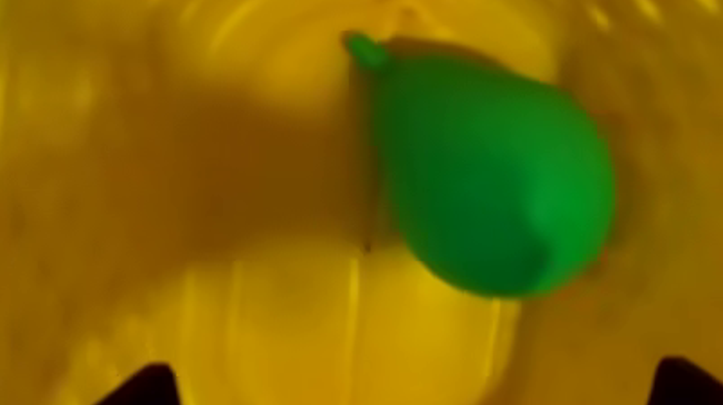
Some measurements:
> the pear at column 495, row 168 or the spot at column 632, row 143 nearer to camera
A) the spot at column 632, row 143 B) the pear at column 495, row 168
B
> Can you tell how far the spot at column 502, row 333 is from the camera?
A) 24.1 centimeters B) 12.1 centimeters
A
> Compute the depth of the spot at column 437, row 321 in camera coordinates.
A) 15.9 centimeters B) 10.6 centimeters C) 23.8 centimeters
C
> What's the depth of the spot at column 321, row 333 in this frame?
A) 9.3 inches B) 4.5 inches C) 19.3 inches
A
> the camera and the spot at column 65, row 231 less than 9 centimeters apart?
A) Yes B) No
B
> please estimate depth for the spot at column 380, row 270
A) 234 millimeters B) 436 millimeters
A
